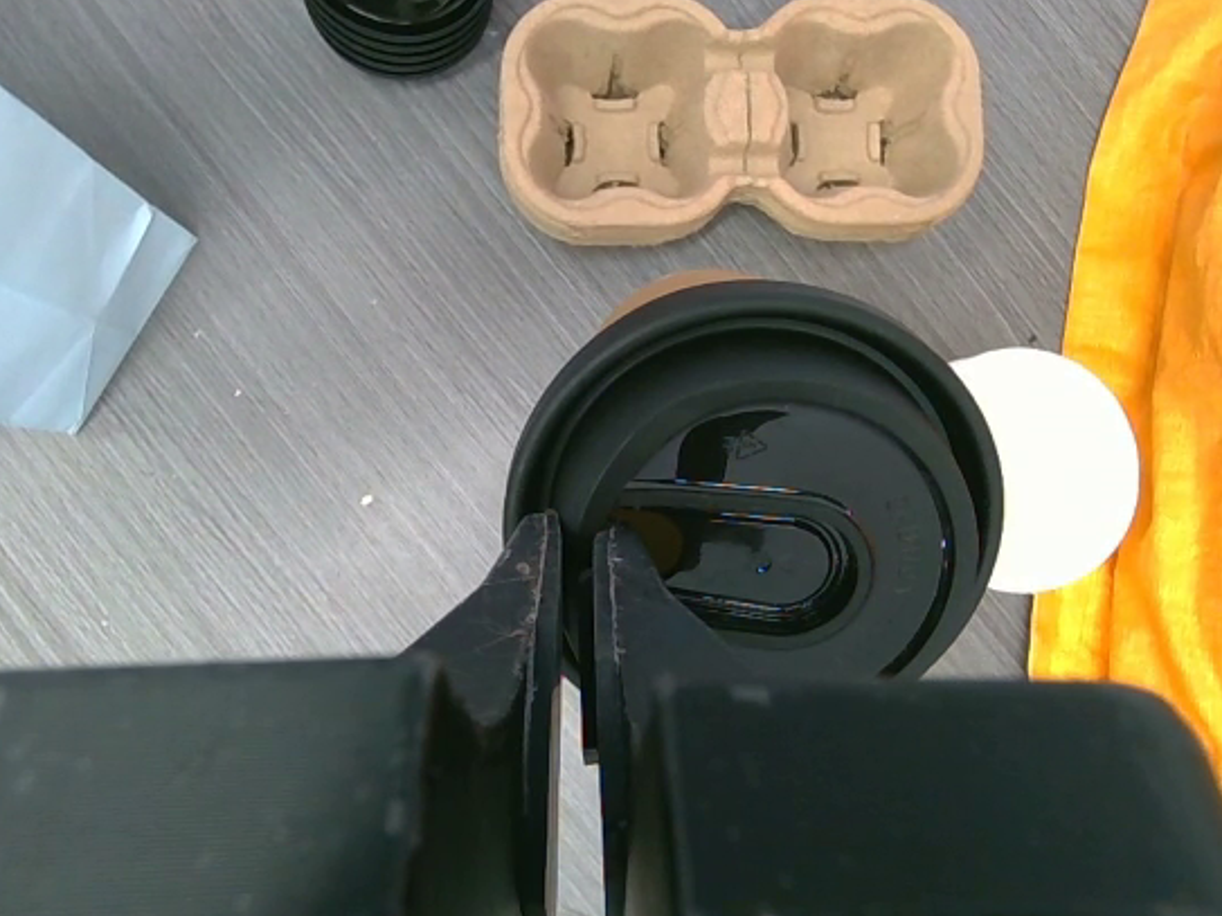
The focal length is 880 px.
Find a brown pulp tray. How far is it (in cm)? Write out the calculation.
Position in the image: (649, 115)
Endpoints: (500, 117), (980, 117)
Apparent span = 980 - 500 = 480 px
Actual span: about 21.2 cm
Distance = focal length * actual span / apparent span = 880 * 21.2 / 480 = 38.9 cm
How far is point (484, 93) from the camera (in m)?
0.438
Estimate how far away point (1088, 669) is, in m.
0.437
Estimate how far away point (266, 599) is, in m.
0.420
